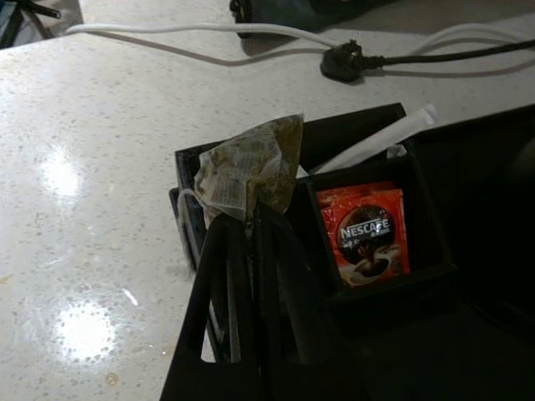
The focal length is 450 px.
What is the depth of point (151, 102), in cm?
41.8
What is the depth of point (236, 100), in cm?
41.8
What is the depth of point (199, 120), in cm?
40.9
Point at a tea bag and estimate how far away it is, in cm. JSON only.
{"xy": [245, 176], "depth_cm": 12.2}
